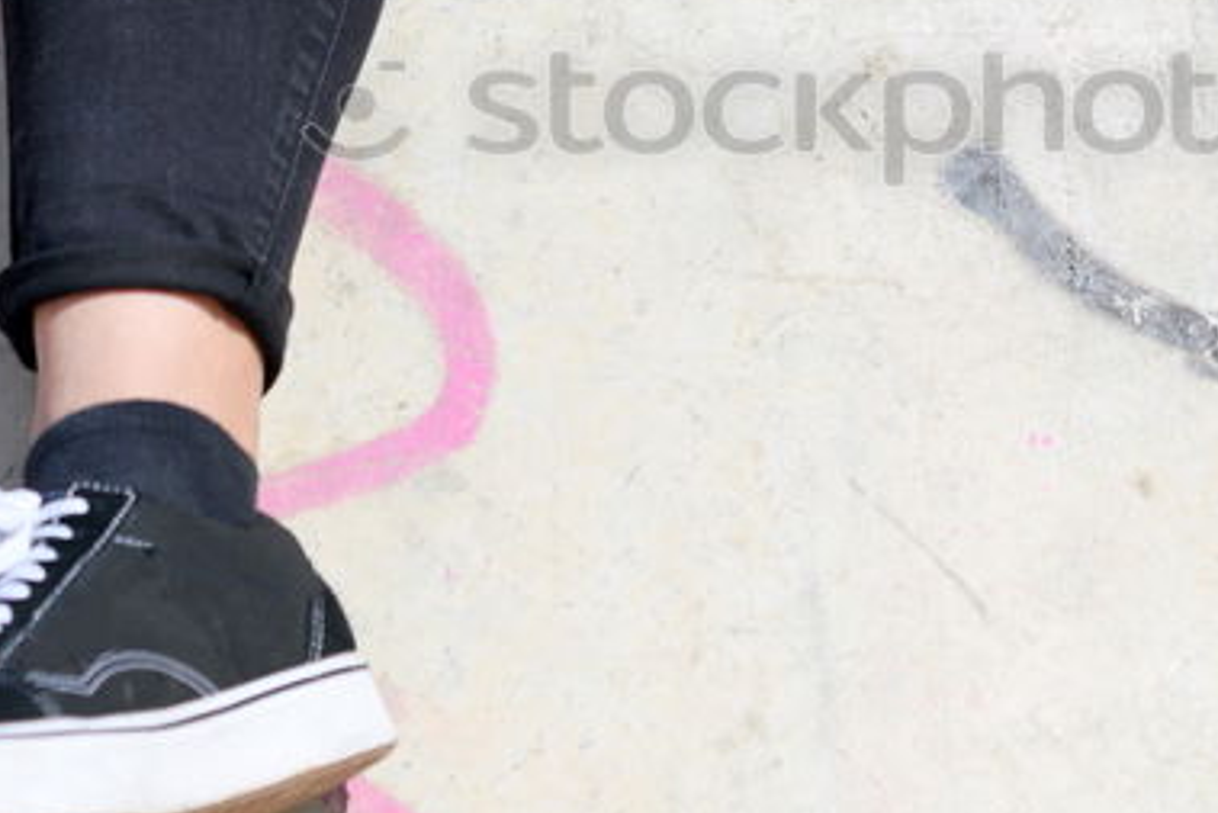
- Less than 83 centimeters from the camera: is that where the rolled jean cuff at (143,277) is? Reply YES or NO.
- NO
